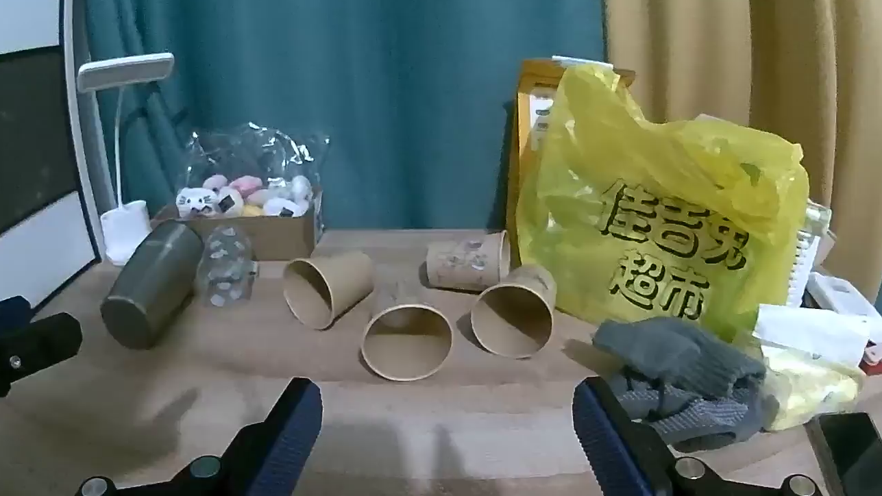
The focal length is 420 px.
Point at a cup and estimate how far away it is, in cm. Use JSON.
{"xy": [512, 314], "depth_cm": 40.5}
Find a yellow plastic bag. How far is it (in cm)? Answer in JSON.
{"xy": [683, 218], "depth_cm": 35.8}
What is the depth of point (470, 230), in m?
0.653
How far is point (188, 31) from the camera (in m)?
0.468
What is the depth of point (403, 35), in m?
0.510
